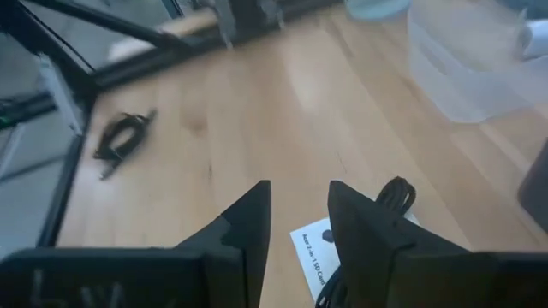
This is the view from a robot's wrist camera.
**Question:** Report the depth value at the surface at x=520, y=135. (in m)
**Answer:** Depth: 0.295 m.

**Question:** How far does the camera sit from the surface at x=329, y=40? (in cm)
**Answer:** About 48.3 cm.

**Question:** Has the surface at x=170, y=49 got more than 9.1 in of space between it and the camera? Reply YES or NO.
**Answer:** YES

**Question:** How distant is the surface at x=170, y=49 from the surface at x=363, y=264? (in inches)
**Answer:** About 23.0 in, straight-line.

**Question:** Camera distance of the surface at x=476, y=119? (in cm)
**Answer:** It's roughly 32.0 cm from the lens.

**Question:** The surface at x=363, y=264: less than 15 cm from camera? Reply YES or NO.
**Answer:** YES

